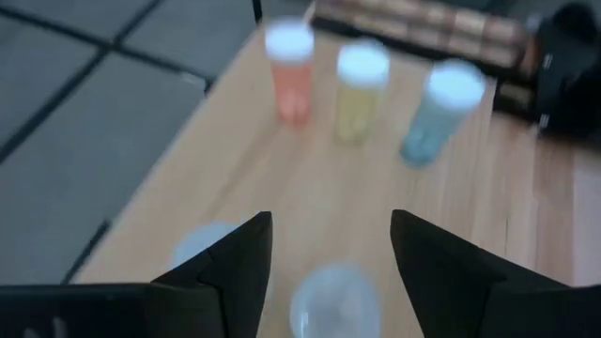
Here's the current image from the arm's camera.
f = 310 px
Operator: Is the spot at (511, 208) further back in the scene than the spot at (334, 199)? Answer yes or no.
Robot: yes
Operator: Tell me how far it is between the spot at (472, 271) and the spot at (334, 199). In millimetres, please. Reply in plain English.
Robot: Somewhere around 121 millimeters.
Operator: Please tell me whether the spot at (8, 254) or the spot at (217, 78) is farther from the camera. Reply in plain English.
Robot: That would be the spot at (217, 78).
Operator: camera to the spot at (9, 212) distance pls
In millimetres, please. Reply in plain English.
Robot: Roughly 1111 millimeters.
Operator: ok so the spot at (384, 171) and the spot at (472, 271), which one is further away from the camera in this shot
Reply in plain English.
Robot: The spot at (384, 171) is further away.
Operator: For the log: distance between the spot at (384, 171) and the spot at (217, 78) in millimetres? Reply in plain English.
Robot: It's about 1343 millimeters.
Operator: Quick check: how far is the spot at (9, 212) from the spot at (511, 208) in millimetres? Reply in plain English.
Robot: Around 1531 millimeters.
